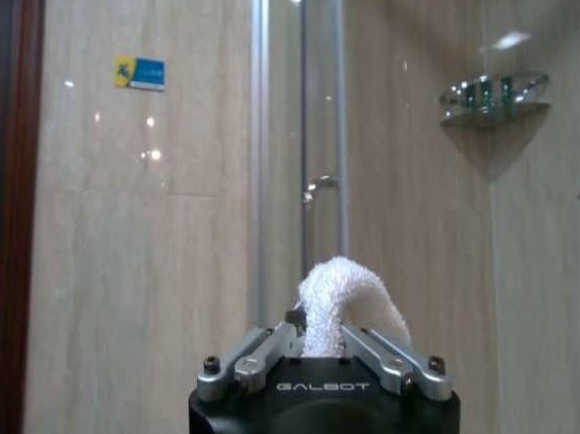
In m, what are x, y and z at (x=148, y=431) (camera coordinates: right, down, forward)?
(-0.338, 0.387, 0.819)

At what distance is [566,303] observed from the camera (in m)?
0.928

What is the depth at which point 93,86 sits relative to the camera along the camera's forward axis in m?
0.842

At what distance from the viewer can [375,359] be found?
0.141m

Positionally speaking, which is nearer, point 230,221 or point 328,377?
point 328,377

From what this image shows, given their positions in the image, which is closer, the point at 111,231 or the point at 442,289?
the point at 111,231

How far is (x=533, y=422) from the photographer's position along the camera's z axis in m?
0.994

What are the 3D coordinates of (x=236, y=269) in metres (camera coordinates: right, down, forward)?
(-0.141, 0.104, 0.903)

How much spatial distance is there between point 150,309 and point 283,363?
30.70 inches

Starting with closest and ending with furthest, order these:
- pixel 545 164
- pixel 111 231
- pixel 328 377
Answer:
pixel 328 377 → pixel 111 231 → pixel 545 164

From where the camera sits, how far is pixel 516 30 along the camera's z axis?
1.099 m

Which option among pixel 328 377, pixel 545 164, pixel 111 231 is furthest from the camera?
pixel 545 164

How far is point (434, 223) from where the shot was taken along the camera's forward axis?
110.9 cm

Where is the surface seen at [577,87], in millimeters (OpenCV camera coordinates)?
(809, -273, 923)

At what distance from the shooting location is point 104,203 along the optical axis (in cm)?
83.0

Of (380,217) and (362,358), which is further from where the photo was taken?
(380,217)

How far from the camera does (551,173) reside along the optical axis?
0.982 meters

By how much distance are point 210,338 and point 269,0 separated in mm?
712

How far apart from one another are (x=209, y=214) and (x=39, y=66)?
474 millimetres

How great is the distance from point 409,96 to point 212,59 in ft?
2.103

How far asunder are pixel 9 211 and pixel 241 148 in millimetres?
543

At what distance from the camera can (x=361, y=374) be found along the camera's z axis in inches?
5.55

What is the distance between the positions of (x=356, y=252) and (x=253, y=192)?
13.45 inches
